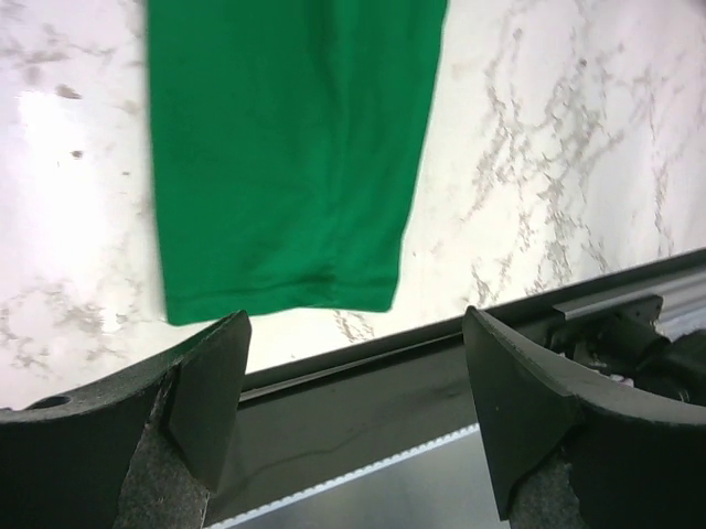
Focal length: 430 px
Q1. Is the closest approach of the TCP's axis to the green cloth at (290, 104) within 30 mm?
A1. No.

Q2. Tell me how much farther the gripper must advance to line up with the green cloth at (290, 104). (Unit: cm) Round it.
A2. 18

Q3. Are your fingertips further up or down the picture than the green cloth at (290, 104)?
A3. Down.

